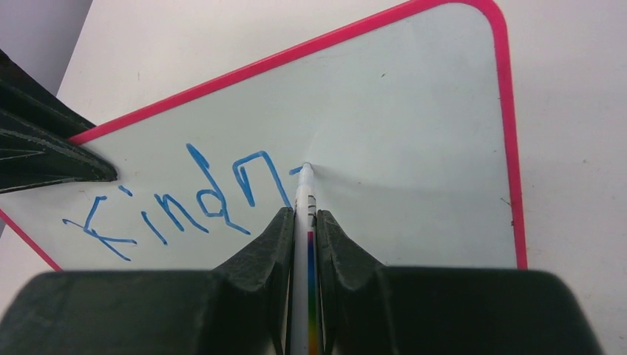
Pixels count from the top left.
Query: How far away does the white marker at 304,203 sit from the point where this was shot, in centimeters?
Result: About 14.8 centimeters.
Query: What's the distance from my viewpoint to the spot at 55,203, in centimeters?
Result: Estimated at 22.4 centimeters.
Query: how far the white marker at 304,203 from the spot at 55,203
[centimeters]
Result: Straight line: 19.3 centimeters.
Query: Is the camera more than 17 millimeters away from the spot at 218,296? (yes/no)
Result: Yes
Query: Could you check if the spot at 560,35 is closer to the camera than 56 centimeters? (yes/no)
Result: Yes
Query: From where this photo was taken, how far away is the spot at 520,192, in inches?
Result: Roughly 7.2 inches from the viewpoint.
